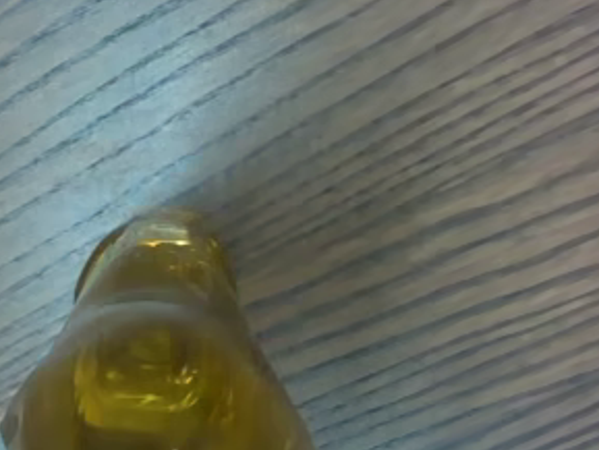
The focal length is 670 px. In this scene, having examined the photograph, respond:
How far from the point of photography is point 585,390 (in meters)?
0.221

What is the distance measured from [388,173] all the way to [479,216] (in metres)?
0.030

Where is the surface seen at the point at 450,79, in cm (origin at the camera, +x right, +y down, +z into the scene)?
(4.2, -4.1, 20.6)

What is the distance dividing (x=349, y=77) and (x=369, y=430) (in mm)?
107

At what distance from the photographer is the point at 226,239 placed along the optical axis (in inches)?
7.99

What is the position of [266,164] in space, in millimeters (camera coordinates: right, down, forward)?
(-10, -18, 202)

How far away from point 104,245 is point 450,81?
11.1 cm

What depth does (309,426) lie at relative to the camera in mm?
213

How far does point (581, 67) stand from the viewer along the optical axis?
21.0 cm

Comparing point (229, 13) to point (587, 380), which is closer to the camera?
point (229, 13)

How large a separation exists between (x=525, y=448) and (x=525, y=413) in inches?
0.45

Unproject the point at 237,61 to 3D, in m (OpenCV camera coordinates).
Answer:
(-0.019, -0.048, 0.197)

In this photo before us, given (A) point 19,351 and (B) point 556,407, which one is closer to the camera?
(A) point 19,351

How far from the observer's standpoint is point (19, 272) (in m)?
0.196

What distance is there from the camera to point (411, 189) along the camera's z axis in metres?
0.208

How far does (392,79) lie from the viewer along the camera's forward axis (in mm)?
204

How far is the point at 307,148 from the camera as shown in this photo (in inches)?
7.99

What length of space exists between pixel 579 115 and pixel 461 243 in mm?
48

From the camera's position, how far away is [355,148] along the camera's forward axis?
20.5 centimetres

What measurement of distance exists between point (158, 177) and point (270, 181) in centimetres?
3.3
